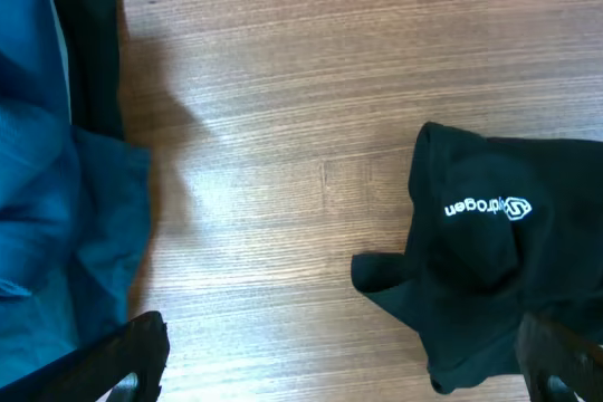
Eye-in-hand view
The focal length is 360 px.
gripper pushed 16 inches where it points... still short of the fabric near (557, 228)? True or false? Answer: False
Would the gripper have to move left or right to meet the fabric near (557, 228)? Reply in plain English. Answer: Right, no doubt.
